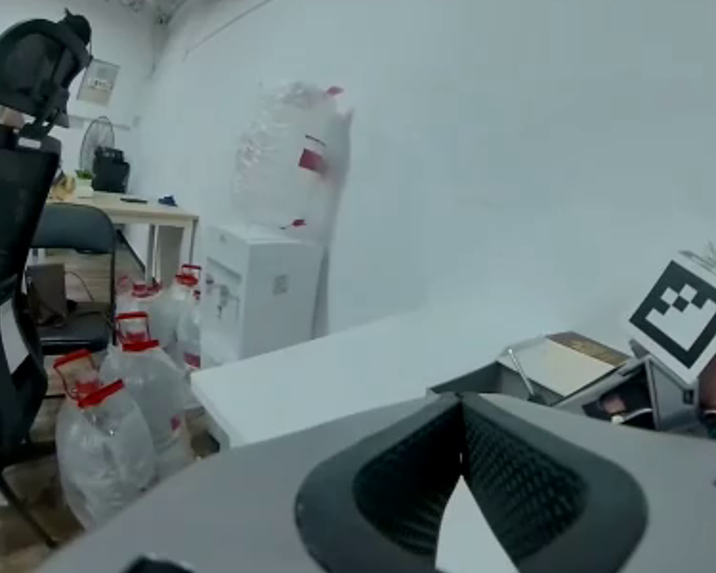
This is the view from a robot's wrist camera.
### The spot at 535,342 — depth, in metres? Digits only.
0.384

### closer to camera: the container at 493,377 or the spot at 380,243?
container at 493,377

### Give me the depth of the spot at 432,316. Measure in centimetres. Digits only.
70.1

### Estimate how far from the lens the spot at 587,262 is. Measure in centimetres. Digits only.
51.3

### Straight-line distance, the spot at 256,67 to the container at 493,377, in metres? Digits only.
1.871

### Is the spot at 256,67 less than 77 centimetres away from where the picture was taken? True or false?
false

